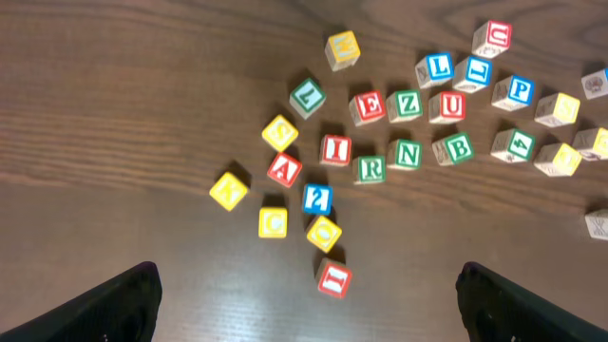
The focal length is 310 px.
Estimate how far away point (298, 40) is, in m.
0.376
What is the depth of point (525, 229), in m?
0.390
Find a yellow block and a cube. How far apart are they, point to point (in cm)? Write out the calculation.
Yellow block: at (279, 133), depth ≈ 33.8 cm
Cube: at (514, 142), depth ≈ 36.3 cm
Gap in the image plane ≈ 27.6 cm
Depth gap = 36.3 - 33.8 = 2.5 cm
Total distance = sqrt(gap in the image plane^2 + depth gap^2) = sqrt(27.6^2 + 2.5^2) = 27.7 cm
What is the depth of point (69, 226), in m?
0.340
